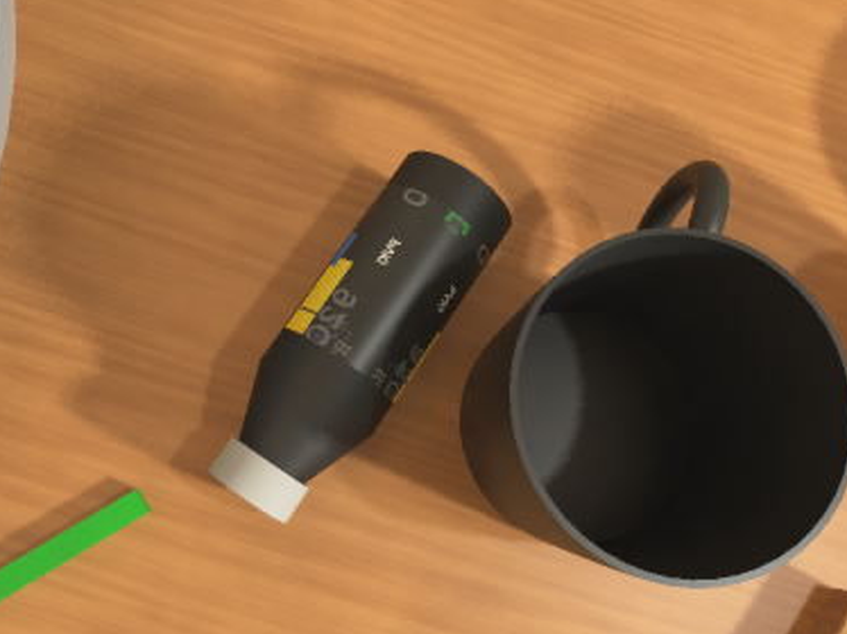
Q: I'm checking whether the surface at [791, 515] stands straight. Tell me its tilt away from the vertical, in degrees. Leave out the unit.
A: 1
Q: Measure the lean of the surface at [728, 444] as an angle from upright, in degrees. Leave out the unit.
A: 2
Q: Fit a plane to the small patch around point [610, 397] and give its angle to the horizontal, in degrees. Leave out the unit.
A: 0
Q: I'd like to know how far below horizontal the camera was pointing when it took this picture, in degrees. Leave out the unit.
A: 76
